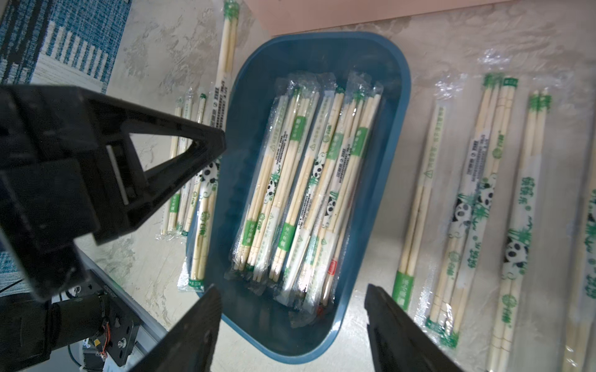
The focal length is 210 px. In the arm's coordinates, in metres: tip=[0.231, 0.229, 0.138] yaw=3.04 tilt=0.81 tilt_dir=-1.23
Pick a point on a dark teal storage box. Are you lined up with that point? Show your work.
Dark teal storage box: pixel (323, 52)
Where the gripper would land if lowered straight down: (346, 272)
Offset right in the picture ≈ 0.000 m
Offset up in the picture ≈ 0.183 m
Picture right, in the arm's axes = (cos(yaw), sin(yaw)) = (cos(3.04), sin(3.04)) = (-0.995, 0.101)
Picture up, in the arm's axes = (-sin(yaw), cos(yaw)) = (-0.101, -0.995)
Move = offset right × picture right + offset up × picture up = 0.000 × (-0.995, 0.101) + 0.183 × (-0.101, -0.995) = (-0.018, -0.182) m
New position = tip + move = (0.231, 0.229) + (-0.018, -0.182) = (0.213, 0.047) m
Distance to move = √((-0.018)² + (-0.182)²) = 0.183 m
Lined up (within 0.02 m)? 0.183 ≥ 0.02, so no
